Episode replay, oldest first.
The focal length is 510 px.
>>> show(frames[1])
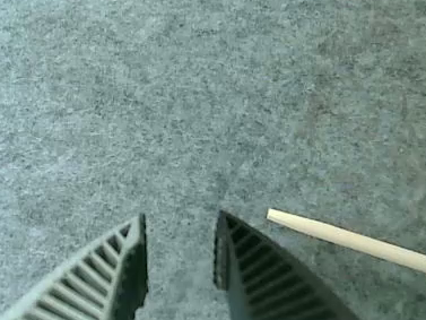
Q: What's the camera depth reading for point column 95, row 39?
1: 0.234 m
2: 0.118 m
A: 1
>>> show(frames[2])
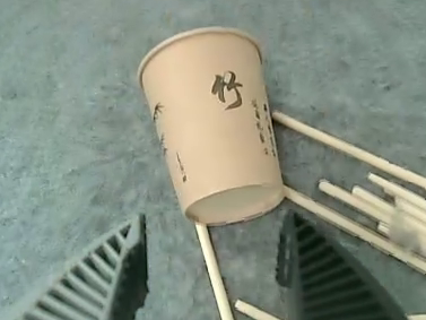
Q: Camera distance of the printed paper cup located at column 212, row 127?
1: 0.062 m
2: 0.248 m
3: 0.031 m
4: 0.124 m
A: 2
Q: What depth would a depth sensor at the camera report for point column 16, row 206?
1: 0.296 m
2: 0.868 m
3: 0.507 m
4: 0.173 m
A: 1
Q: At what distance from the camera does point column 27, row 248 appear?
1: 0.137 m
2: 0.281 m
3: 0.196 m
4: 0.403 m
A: 2
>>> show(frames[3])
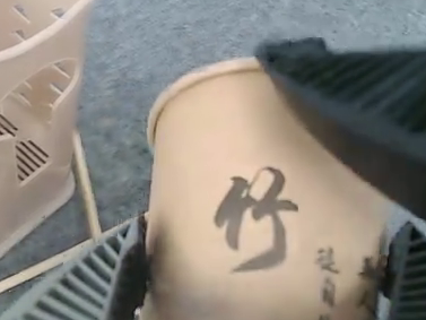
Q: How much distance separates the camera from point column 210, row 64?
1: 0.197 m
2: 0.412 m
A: 2
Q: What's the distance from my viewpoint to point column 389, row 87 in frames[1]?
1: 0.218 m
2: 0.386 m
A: 1
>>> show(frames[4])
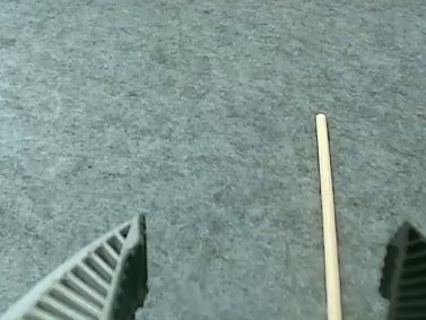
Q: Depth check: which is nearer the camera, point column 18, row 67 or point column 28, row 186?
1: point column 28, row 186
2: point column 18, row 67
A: 1
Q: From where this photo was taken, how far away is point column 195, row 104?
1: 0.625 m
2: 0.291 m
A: 2
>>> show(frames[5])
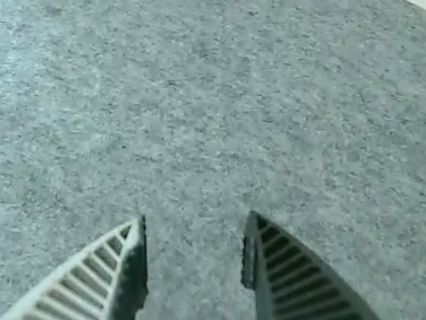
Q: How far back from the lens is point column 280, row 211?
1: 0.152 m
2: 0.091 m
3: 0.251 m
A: 3
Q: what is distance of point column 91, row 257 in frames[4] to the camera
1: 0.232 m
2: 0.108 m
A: 2
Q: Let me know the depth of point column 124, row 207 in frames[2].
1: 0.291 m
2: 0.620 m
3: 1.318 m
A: 1
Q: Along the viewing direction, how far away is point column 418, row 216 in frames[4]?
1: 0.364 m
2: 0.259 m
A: 2
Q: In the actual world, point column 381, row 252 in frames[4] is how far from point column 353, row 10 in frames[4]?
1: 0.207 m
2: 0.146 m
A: 1
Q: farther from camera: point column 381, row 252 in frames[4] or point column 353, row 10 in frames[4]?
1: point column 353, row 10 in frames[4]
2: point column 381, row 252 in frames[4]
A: 1
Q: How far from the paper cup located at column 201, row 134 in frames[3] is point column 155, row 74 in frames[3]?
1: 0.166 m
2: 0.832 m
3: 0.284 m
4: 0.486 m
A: 3
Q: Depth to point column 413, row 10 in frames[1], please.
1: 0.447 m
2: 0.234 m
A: 2
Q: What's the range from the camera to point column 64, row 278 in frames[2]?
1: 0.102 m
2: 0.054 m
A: 1
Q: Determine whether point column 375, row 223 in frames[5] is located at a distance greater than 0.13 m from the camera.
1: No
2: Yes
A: 2
